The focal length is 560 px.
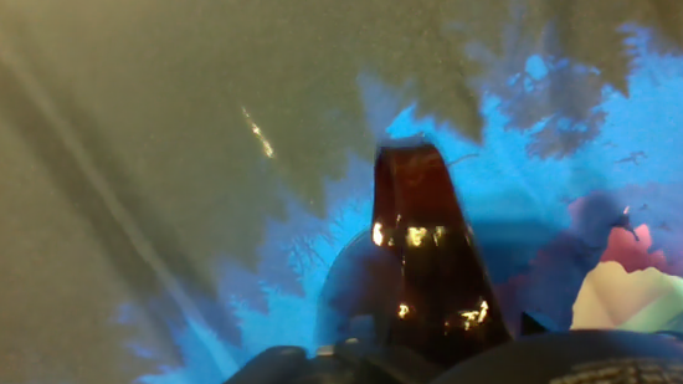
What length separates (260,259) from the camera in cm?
34.4

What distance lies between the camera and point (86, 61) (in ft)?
1.094

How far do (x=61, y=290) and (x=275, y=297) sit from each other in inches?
4.96

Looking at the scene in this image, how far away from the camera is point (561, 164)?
1.142ft

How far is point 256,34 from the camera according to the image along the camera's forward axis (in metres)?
0.339

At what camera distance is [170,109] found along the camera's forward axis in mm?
337

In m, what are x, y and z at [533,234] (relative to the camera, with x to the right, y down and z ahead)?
(0.120, 0.026, 0.349)

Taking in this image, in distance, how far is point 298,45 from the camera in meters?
0.340

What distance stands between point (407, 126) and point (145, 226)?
169mm

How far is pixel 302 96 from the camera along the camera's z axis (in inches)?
13.44

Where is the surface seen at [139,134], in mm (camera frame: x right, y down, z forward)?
(-120, -34, 337)

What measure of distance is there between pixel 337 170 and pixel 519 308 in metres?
0.143

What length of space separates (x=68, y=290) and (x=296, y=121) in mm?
169

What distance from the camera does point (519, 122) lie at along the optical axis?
0.346 meters

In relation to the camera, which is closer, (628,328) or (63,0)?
(63,0)

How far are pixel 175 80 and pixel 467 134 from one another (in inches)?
7.06

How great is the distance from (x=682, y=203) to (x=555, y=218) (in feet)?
0.271

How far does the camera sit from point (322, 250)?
346mm

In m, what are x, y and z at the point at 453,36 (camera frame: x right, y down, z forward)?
(0.069, -0.095, 0.344)
